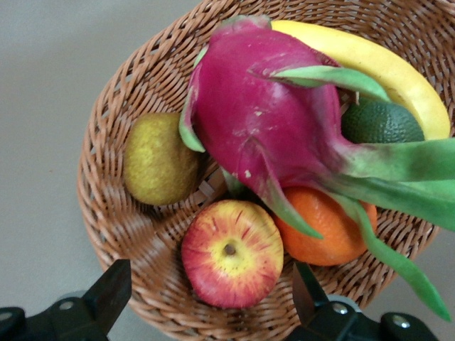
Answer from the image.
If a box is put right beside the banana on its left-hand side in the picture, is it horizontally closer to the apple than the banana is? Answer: yes
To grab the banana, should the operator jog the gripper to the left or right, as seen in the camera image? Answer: right
